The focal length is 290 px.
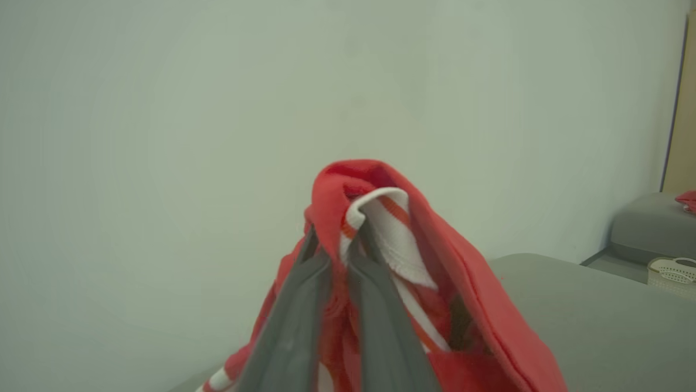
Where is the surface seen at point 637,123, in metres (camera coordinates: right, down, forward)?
(1.176, -0.297, 1.092)

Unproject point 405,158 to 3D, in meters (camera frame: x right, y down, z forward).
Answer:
(0.120, -0.077, 0.591)

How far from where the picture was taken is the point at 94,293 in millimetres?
384

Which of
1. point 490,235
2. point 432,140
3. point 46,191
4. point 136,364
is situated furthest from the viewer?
point 490,235

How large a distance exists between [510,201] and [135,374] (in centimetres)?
89.6

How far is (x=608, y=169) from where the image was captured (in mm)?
1022

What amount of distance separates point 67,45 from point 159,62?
9.7cm

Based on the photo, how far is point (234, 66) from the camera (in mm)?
420

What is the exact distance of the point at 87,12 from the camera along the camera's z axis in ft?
1.09

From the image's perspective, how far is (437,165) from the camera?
63.4 centimetres

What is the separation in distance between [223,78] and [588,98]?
1.04 metres

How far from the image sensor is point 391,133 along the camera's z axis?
0.56 m

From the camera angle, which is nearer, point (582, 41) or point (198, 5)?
point (198, 5)

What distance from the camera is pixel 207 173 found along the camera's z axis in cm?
43.0

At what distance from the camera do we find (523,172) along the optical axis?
0.77m

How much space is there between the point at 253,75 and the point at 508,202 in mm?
691

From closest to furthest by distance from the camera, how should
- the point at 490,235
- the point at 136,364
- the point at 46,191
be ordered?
the point at 46,191
the point at 136,364
the point at 490,235

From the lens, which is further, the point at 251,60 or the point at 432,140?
the point at 432,140

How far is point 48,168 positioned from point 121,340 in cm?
26.3

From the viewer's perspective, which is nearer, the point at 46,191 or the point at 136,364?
the point at 46,191

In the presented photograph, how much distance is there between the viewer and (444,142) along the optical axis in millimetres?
631

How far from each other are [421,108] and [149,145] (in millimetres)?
479

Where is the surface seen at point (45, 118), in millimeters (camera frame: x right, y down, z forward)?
(-364, -94, 332)
